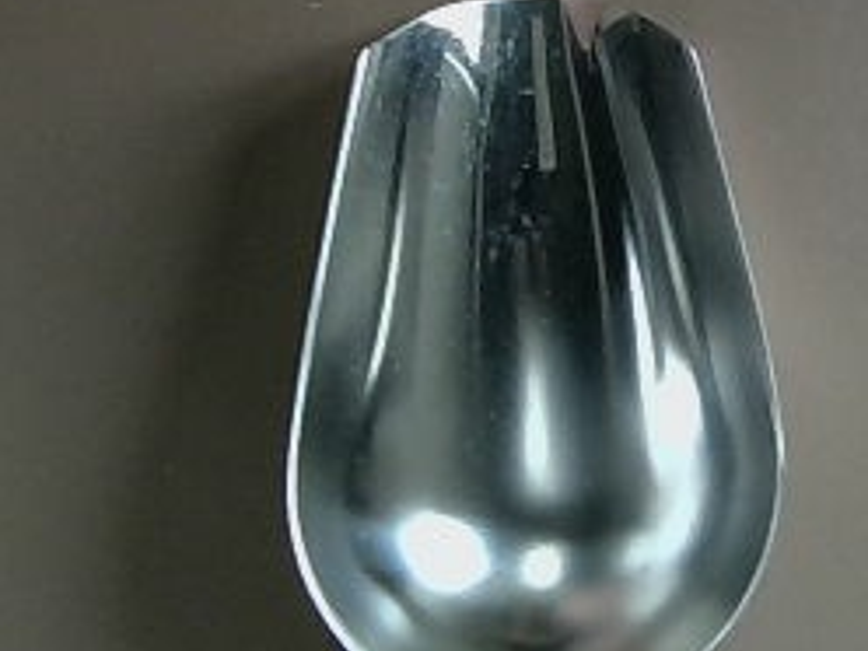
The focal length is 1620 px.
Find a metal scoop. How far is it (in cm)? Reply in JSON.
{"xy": [537, 439], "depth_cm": 33.6}
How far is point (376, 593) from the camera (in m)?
0.326
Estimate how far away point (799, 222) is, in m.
0.360
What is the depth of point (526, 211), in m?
0.340
